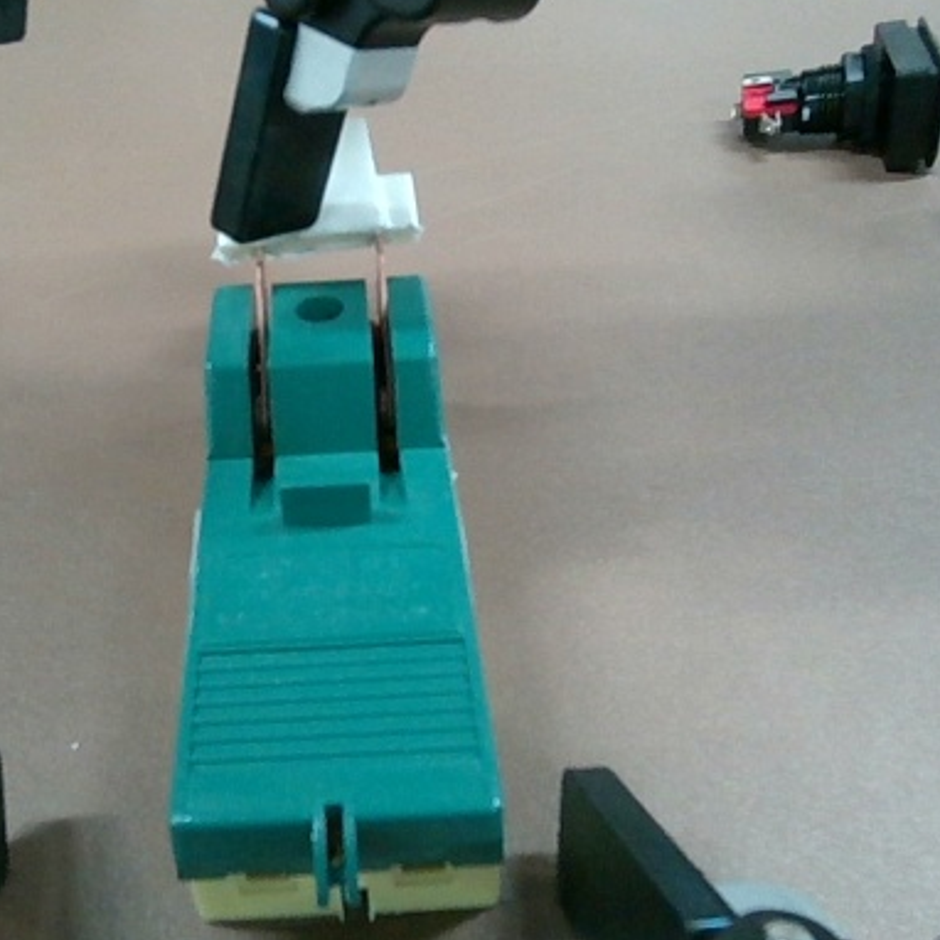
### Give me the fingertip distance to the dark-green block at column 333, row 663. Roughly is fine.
approx. 43 millimeters

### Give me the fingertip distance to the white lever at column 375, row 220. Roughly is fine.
approx. 114 millimeters

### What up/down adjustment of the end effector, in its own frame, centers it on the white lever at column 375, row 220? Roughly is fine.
up: 106 millimeters

